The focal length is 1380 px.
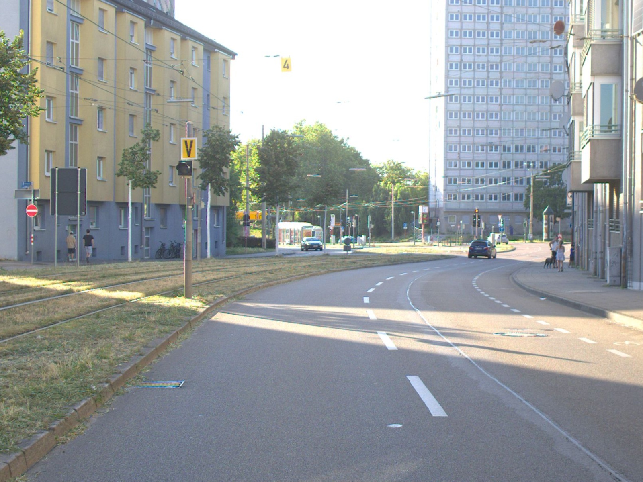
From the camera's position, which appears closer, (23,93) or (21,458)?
(21,458)

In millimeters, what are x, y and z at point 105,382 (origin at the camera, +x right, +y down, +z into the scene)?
(-1862, 1219, 11885)

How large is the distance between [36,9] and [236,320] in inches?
2005

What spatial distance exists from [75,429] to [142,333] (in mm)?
6774

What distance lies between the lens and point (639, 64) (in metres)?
36.5

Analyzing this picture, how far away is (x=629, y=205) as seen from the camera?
138 ft

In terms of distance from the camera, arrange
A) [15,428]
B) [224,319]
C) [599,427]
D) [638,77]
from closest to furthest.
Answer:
[15,428]
[599,427]
[224,319]
[638,77]

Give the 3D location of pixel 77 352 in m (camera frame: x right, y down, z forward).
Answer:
(-2.56, 1.17, 14.45)

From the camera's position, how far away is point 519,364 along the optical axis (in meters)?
14.9

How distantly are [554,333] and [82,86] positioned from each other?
58.8 metres

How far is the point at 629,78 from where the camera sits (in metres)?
39.5

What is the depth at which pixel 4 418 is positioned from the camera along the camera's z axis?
921cm

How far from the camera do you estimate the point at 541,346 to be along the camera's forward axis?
17365 mm

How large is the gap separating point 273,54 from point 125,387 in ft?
79.9

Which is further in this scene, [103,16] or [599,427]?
[103,16]

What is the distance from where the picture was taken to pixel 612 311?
2555 cm

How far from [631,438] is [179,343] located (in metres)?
7.88

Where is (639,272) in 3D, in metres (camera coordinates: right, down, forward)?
(8.39, 0.82, 36.28)

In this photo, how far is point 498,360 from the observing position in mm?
15488

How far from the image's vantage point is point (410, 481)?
8220 mm

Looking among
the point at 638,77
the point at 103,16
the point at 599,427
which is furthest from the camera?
the point at 103,16

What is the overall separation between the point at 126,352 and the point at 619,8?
101 ft

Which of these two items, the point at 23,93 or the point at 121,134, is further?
the point at 121,134
